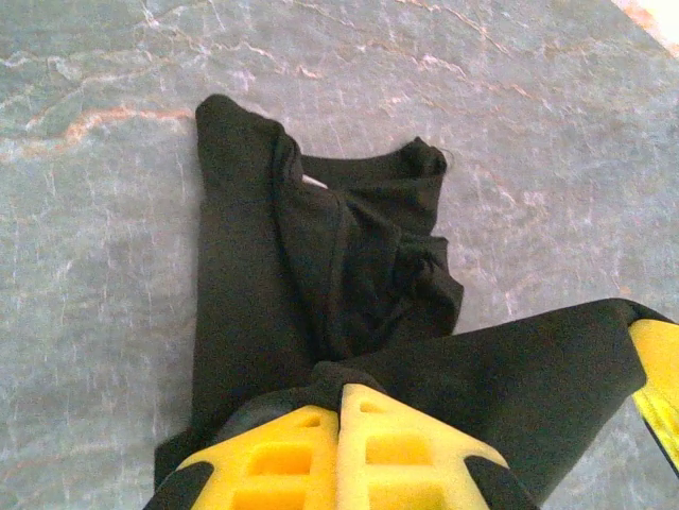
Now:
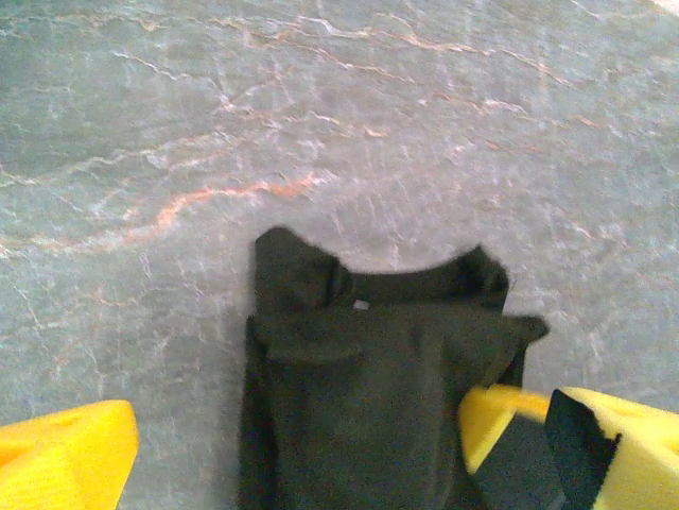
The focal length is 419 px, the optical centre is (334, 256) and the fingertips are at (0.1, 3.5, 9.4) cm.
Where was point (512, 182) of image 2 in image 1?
[445, 140]
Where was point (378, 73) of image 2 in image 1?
[318, 12]
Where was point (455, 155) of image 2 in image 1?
[391, 107]
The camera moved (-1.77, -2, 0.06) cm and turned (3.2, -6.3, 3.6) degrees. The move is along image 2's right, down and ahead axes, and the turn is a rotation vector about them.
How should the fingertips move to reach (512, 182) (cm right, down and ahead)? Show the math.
In image 1: (445, 140)
Lens distortion: small
Without the rotation = (445, 140) rotated by (-3.2, 6.3, -3.6) degrees = (487, 153)
Shift in y = 153 - 182 = -29 px
Pixels from centre = 153 - 256 = -103 px
Depth = (focal length * move down - pixels from centre * move ahead) / shift = (419 * (-2) - (-103) * 0.06) / (-29) = (-838 - (-6.18)) / (-29) = -831.82 / (-29) = 28.7 cm
Right of the camera = (x - centre x) * depth / focal length = (512 - 334) * 28.7 / 419 = 12.2 cm
Down from the camera = (y - centre y) * depth / focal length = (182 - 256) * 28.7 / 419 = -5.1 cm
Offset = (right, down, depth) - fingertips = (12.2, -5.1, 28.7) - (0.1, 3.5, 9.4) = (12.1, -8.6, 19.3) cm
Between the fingers? no
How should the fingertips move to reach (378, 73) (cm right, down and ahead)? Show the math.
In image 1: (318, 12)
Lens distortion: small
Without the rotation = (318, 12) rotated by (-3.2, 6.3, -3.6) degrees = (350, 42)
Shift in y = 42 - 73 = -31 px
Pixels from centre = 42 - 256 = -214 px
Depth = (focal length * move down - pixels from centre * move ahead) / shift = (419 * (-2) - (-214) * 0.06) / (-31) = (-838 - (-12.84)) / (-31) = -825.16 / (-31) = 26.6 cm
Right of the camera = (x - centre x) * depth / focal length = (378 - 334) * 26.6 / 419 = 2.8 cm
Down from the camera = (y - centre y) * depth / focal length = (73 - 256) * 26.6 / 419 = -11.6 cm
Offset = (right, down, depth) - fingertips = (2.8, -11.6, 26.6) - (0.1, 3.5, 9.4) = (2.7, -15.1, 17.2) cm
Between the fingers? no
